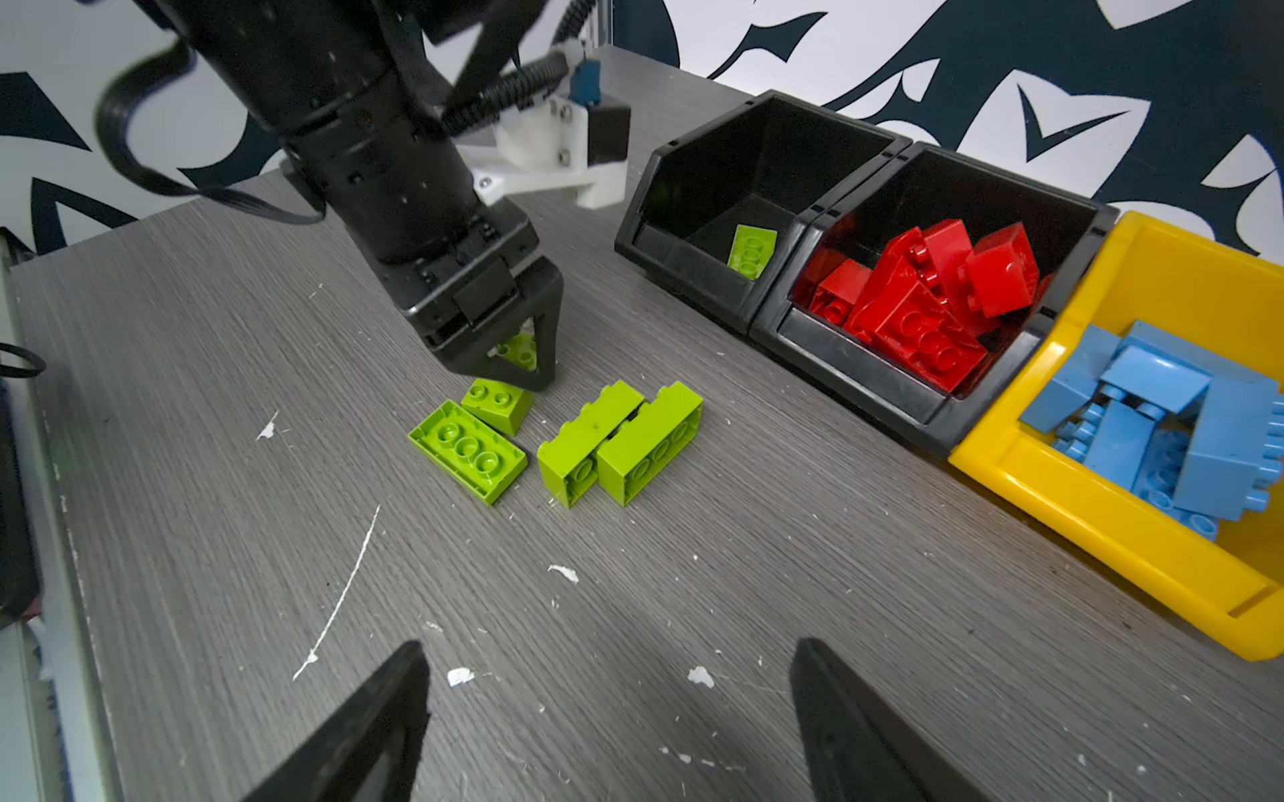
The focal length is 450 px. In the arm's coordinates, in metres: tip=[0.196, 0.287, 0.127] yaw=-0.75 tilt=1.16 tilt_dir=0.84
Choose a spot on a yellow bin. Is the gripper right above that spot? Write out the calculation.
Yellow bin: pixel (1112, 528)
Spot straight below the gripper: (624, 731)
Gap right in the picture ≈ 0.215 m
Gap up in the picture ≈ 0.062 m
Picture right, in the arm's axes = (cos(yaw), sin(yaw)) = (cos(-0.75), sin(-0.75)) = (0.732, -0.682)
Picture up, in the arm's axes = (-sin(yaw), cos(yaw)) = (0.682, 0.732)
Move = gap right × picture right + gap up × picture up = 0.215 × (0.732, -0.682) + 0.062 × (0.682, 0.732) = (0.200, -0.101) m
Target = tip + move = (0.196, 0.287) + (0.200, -0.101) = (0.396, 0.186) m
Distance to move = √(0.200² + (-0.101)²) = 0.224 m
Lined up (within 0.02 m)? 0.224 ≥ 0.02, so no
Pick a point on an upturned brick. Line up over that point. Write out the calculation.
Upturned brick: pixel (467, 450)
Spot straight below the gripper: (624, 731)
Gap right in the picture ≈ -0.087 m
Gap up in the picture ≈ 0.125 m
Picture right, in the arm's axes = (cos(yaw), sin(yaw)) = (cos(-0.75), sin(-0.75)) = (0.732, -0.682)
Picture up, in the arm's axes = (-sin(yaw), cos(yaw)) = (0.682, 0.732)
Move = gap right × picture right + gap up × picture up = -0.087 × (0.732, -0.682) + 0.125 × (0.682, 0.732) = (0.022, 0.151) m
Target = tip + move = (0.196, 0.287) + (0.022, 0.151) = (0.218, 0.438) m
Distance to move = √(0.022² + 0.151²) = 0.153 m
Already lined up (within 0.02 m)? 0.153 ≥ 0.02, so no
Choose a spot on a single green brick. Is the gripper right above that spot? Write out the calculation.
Single green brick: pixel (753, 251)
Spot straight below the gripper: (624, 731)
Gap right in the picture ≈ 0.107 m
Gap up in the picture ≈ 0.287 m
Picture right, in the arm's axes = (cos(yaw), sin(yaw)) = (cos(-0.75), sin(-0.75)) = (0.732, -0.682)
Picture up, in the arm's axes = (-sin(yaw), cos(yaw)) = (0.682, 0.732)
Move = gap right × picture right + gap up × picture up = 0.107 × (0.732, -0.682) + 0.287 × (0.682, 0.732) = (0.274, 0.137) m
Target = tip + move = (0.196, 0.287) + (0.274, 0.137) = (0.470, 0.424) m
Distance to move = √(0.274² + 0.137²) = 0.306 m
Lined up (within 0.02 m)? 0.306 ≥ 0.02, so no
